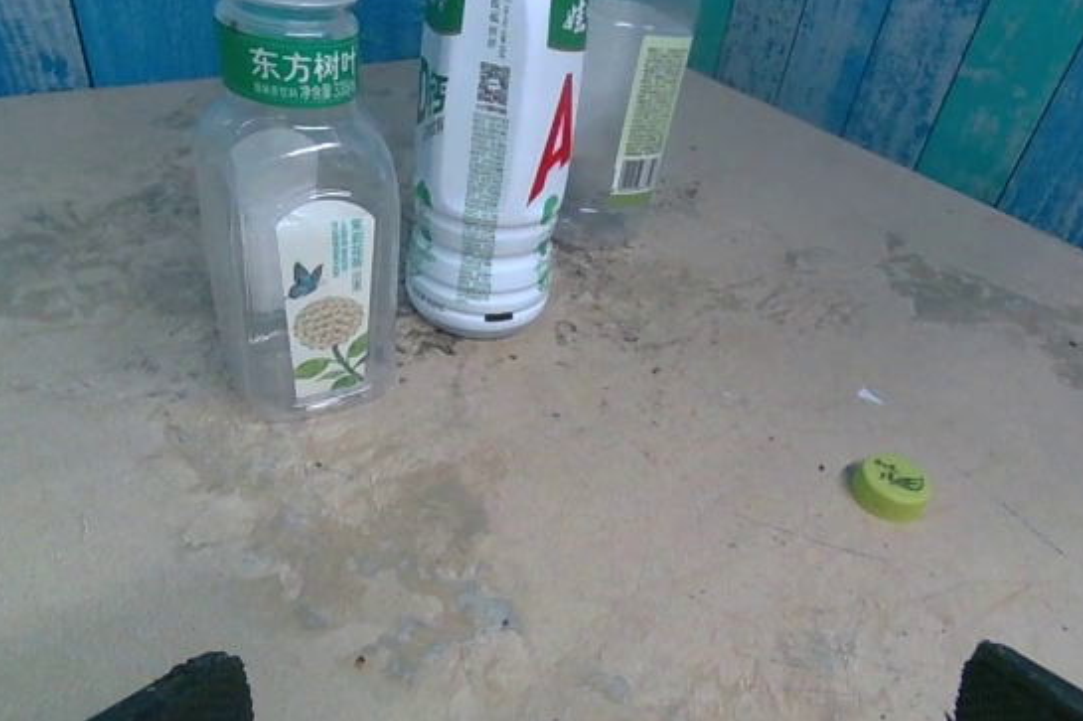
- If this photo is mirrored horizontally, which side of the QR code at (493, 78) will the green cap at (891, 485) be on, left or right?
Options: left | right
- left
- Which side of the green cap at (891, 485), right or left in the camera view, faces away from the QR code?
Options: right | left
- right
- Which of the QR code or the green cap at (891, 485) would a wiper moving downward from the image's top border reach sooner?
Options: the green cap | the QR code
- the QR code
